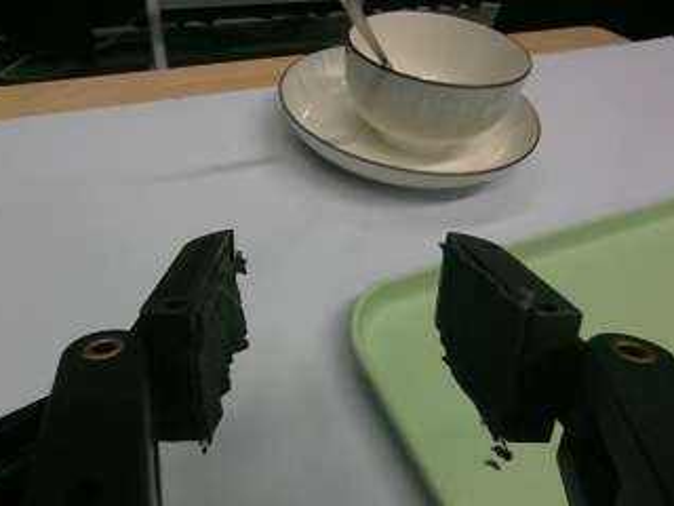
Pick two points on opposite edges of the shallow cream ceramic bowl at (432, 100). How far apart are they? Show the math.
True size ≈ 10.3 cm
Edges: (346, 63), (514, 105)
Size in the image = √((514 − 346)² + (105 − 63)²) = 173 px
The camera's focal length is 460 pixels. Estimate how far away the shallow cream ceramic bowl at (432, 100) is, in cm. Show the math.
Depth = focal length × true size ÷ size in the image = 460 × 10.3 ÷ 173 = 27.4 cm
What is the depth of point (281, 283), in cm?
23.4
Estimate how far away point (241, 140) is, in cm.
32.4
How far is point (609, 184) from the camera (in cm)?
31.9
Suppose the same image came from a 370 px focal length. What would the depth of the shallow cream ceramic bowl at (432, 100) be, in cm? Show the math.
Depth = focal length × true size ÷ size in the image = 370 × 10.3 ÷ 173 = 22.0 cm
